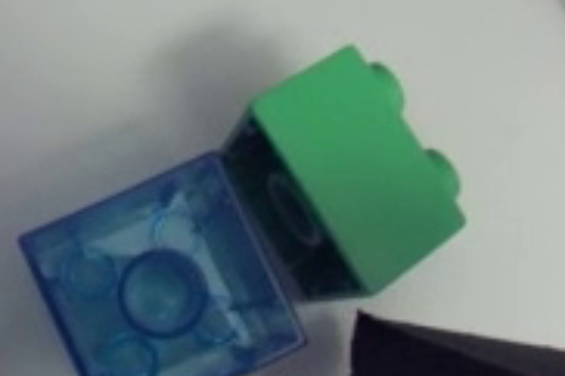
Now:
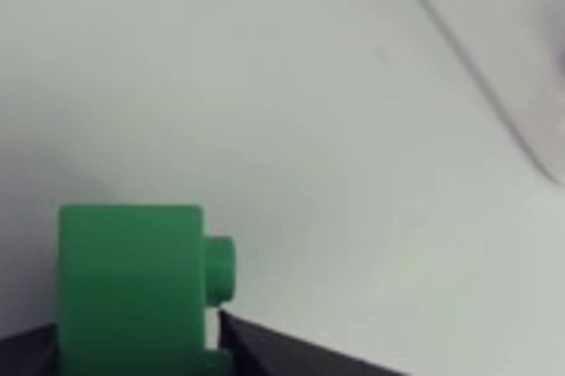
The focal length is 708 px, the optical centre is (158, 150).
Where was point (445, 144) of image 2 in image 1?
[531, 57]
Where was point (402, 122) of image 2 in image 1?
[489, 33]
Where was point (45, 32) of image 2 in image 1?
out of view
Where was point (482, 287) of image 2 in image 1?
out of view
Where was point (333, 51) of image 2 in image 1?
out of view
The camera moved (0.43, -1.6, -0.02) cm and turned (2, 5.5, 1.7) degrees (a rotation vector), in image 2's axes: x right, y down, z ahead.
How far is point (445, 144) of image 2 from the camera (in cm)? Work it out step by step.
Same point in image 1: (531, 57)
Lens distortion: too large to triangulate
Depth by eye ≈ 14.5 cm
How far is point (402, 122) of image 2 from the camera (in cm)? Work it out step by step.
Same point in image 1: (489, 33)
Lens distortion: too large to triangulate
Depth by eye ≈ 14.5 cm
